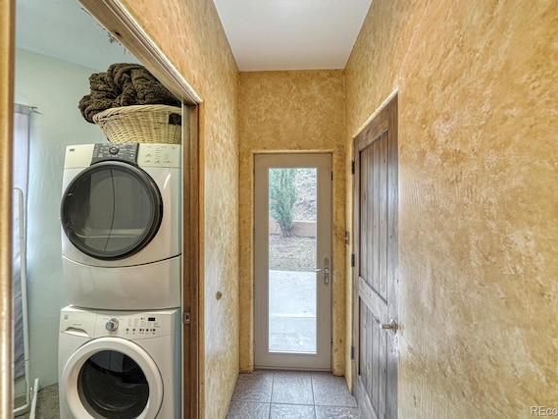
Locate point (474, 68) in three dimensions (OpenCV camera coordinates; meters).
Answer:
(0.53, -0.39, 0.68)

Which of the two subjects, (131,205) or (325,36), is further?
(325,36)

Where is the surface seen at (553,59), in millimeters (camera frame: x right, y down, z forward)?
(529, -289, 477)

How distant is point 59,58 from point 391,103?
2438mm

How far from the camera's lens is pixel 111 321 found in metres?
1.39

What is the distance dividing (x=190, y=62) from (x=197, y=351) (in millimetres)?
1508

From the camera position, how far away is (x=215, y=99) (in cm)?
163

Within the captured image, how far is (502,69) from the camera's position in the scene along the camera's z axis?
1.93 ft

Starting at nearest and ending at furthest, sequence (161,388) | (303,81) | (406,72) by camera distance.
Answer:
(406,72) < (161,388) < (303,81)

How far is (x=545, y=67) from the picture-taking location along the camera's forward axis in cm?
49

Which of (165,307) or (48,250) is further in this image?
(48,250)

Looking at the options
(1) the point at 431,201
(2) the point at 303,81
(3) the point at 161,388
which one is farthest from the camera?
(2) the point at 303,81

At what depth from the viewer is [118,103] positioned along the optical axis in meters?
1.45

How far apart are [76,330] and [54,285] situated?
773 millimetres

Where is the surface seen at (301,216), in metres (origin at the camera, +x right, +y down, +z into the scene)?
(0.22, 0.07, 2.43)

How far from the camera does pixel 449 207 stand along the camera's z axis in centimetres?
78

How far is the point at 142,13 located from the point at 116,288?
1328mm

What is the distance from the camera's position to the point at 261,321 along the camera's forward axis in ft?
8.04

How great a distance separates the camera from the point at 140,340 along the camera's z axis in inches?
54.5

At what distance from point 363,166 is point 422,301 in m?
1.14

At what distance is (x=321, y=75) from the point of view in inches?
93.7

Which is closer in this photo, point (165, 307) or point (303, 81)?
point (165, 307)

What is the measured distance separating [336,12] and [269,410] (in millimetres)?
2940
